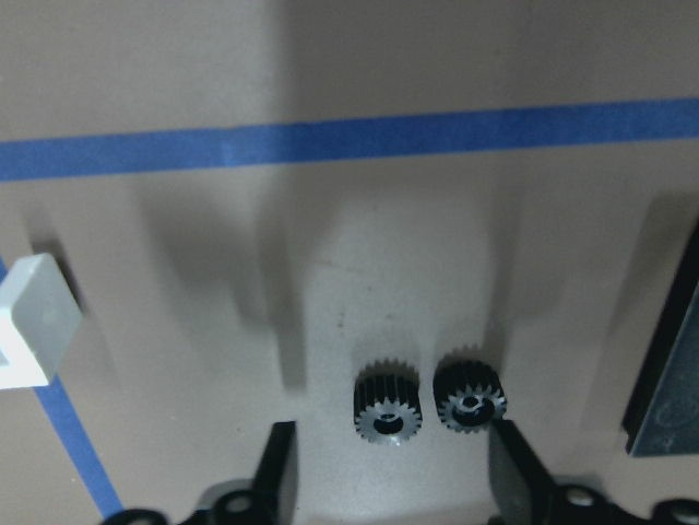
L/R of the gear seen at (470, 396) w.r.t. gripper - Right.
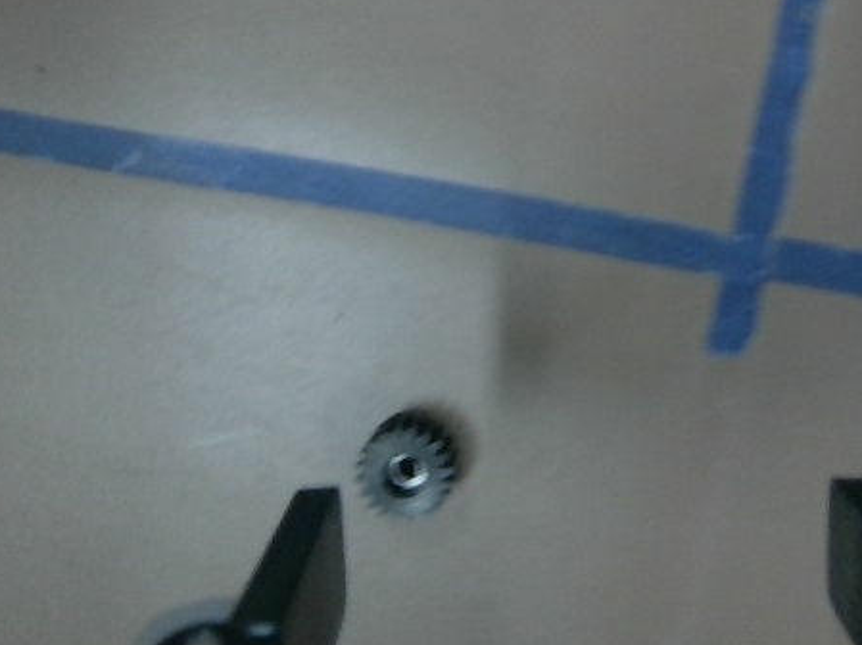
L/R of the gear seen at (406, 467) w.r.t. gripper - Left.
